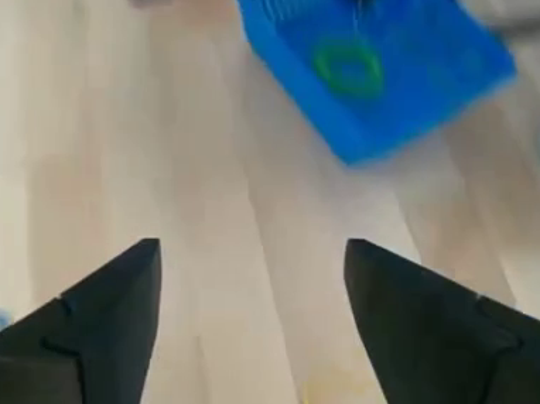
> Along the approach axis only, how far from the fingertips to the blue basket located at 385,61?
Roughly 24.8 cm ahead of the tips.
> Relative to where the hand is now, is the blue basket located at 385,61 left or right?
From what I can see, right.
